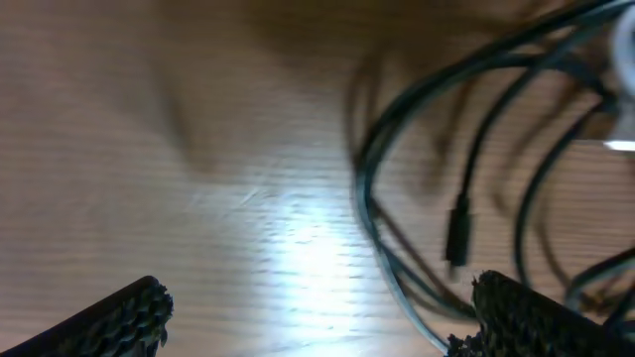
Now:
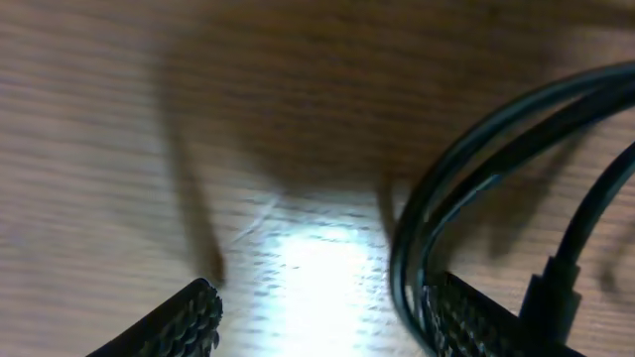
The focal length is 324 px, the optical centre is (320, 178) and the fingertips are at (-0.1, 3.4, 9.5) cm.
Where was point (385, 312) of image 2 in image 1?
[355, 247]
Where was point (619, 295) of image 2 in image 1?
[504, 209]
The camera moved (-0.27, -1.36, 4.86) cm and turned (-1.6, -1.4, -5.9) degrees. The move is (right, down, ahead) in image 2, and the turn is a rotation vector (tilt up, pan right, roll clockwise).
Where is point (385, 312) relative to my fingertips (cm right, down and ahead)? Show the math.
Same point in image 1: (355, 247)
Lens distortion: small
With the camera's turn undone = (355, 247) rotated by (1.6, 1.4, 5.9) degrees = (356, 241)
Disparity in y = 241 - 312 = -71 px
Pixels from centre = 241 - 178 = 63 px
Depth = (focal length * move down - pixels from centre * move ahead) / disparity = (324 * (-1.36) - 63 * 4.86) / (-71) = (-440.64 - 306.18) / (-71) = -746.82 / (-71) = 10.5 cm
Right of the camera = (x - centre x) * depth / focal length = (385 - 320) * 10.5 / 324 = 2.1 cm
Down from the camera = (y - centre y) * depth / focal length = (312 - 178) * 10.5 / 324 = 4.3 cm
From the fingertips = (right, down, depth) - fingertips = (2.1, 4.3, 10.5) - (-0.1, 3.4, 9.5) = (2.2, 0.9, 1.0) cm
Would the fingertips close on that exact spot? maybe
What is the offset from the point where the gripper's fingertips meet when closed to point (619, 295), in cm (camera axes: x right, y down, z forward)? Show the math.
Same point in image 1: (504, 209)
Lens distortion: small
With the camera's turn undone = (504, 209) rotated by (1.6, 1.4, 5.9) degrees = (510, 220)
Disparity in x = 510 - 619 = -109 px
Pixels from centre = 510 - 320 = 190 px
Depth = (focal length * move right - pixels from centre * move ahead) / disparity = (324 * (-0.27) - 190 * 4.86) / (-109) = (-87.48 - 923.4) / (-109) = -1010.88 / (-109) = 9.3 cm
Right of the camera ≈ 8.7 cm
Down from the camera ≈ 3.4 cm
From the fingertips = (right, down, depth) - fingertips = (8.7, 3.4, 9.3) - (-0.1, 3.4, 9.5) = (8.8, 0.0, -0.2) cm
Would the fingertips close on that exact spot? no
